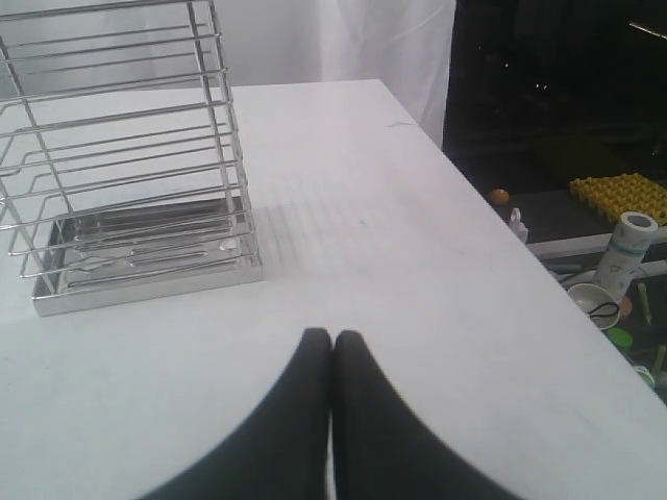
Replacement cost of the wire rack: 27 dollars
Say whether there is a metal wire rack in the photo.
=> Yes, there is.
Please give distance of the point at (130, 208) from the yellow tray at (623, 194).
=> 1853 millimetres
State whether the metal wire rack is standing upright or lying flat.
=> The metal wire rack is standing upright.
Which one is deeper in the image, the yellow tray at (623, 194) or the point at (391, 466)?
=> the yellow tray at (623, 194)
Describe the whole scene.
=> A silver wire rack stands on a pale, smooth tabletop, with the dark gripper reaching in from the bottom edge. Past the table's right edge is a darker area holding a bumpy yellow object, a white cylindrical item and other small clutter.
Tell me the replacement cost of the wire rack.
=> The replacement cost of the wire rack is 27 dollars.
